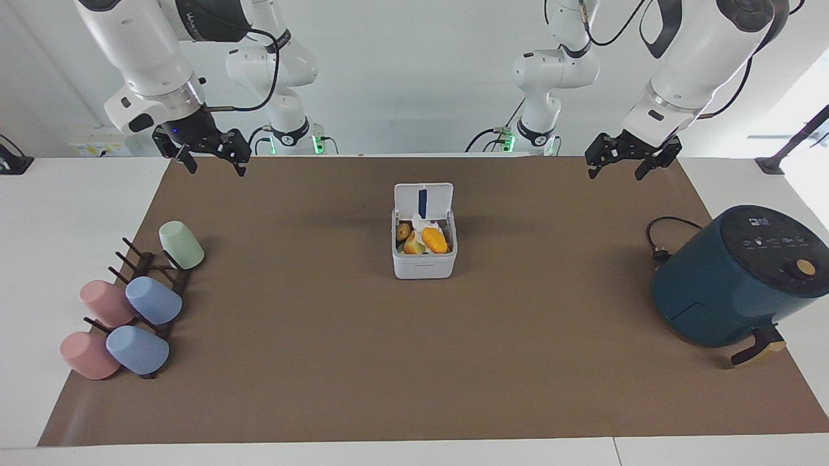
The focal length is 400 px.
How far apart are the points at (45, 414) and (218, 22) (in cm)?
84.7
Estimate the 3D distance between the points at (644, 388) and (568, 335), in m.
0.180
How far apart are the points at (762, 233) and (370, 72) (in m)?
1.433
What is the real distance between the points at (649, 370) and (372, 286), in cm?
65.6
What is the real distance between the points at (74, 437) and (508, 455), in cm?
84.4
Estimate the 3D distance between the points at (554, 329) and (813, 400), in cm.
54.8
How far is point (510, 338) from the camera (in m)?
0.910
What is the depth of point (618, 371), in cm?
86.9
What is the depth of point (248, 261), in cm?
101.4
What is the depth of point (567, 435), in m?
0.790
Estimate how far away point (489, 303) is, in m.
0.961
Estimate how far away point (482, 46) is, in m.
1.618
